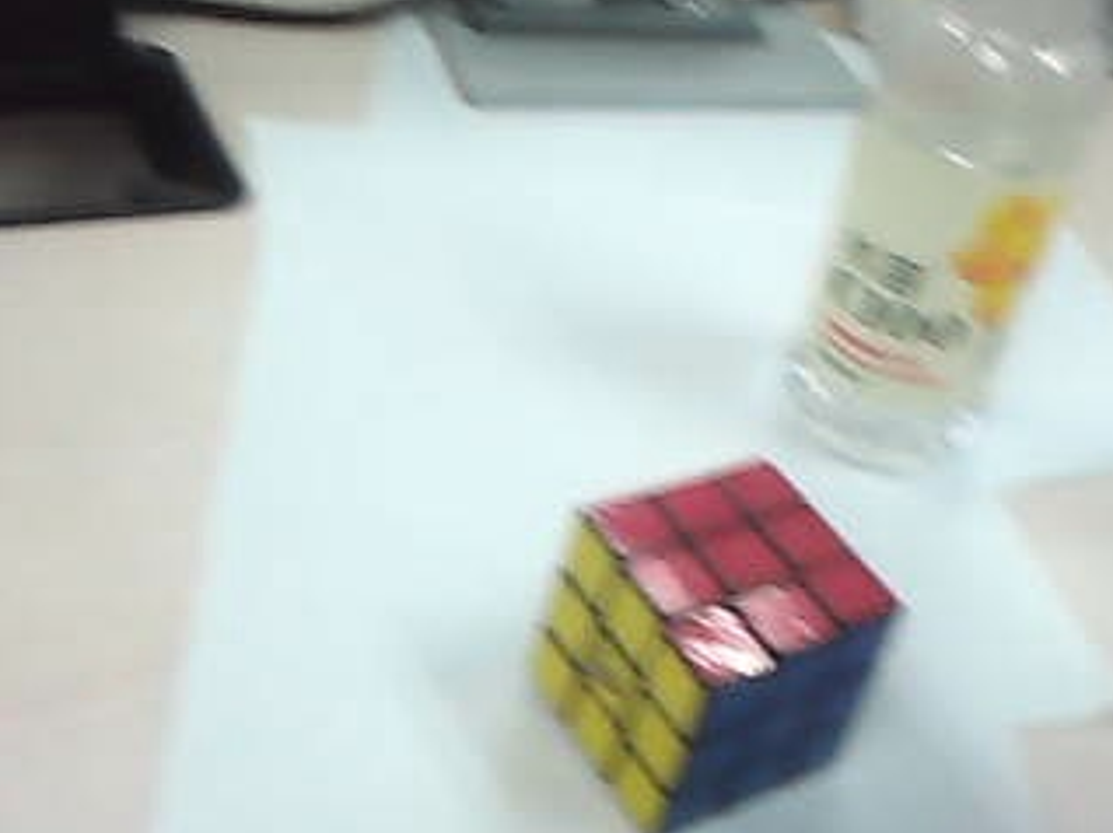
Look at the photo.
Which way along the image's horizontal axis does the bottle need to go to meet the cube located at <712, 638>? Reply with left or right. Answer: left
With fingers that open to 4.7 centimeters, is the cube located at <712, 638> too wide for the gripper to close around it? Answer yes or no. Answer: Yes.
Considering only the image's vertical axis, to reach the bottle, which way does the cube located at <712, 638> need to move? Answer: up
